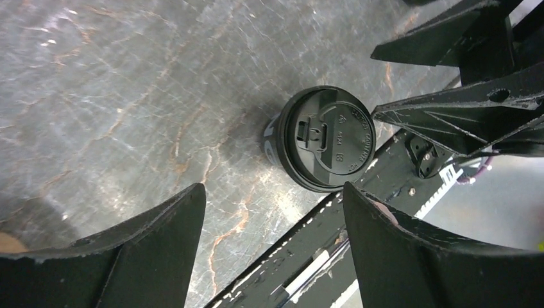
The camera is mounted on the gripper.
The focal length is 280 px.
How far are the pincers' tips from the black lid near x=329, y=141?

roughly 9 centimetres

